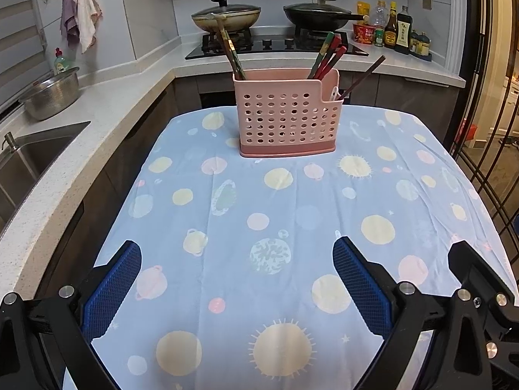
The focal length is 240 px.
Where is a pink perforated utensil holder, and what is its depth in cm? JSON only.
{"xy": [286, 112], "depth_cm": 36.9}
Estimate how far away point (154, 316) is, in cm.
22.4
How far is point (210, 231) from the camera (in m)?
0.31
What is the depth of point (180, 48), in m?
1.12
